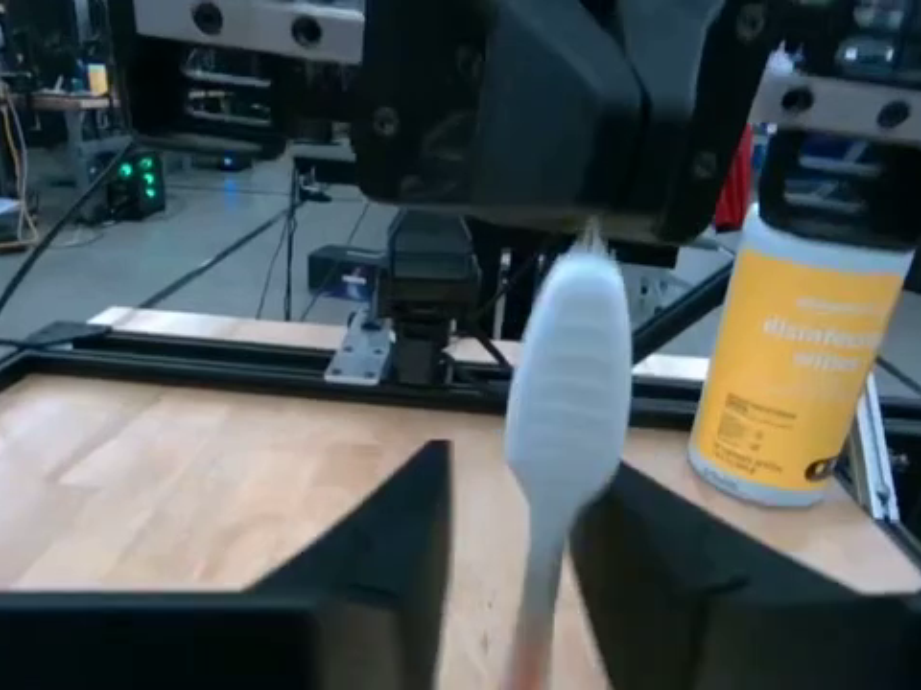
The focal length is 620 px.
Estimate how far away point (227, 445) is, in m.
0.49
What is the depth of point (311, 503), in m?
0.43
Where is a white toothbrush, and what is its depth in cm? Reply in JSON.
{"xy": [568, 399], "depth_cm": 7.9}
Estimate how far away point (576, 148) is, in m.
0.07
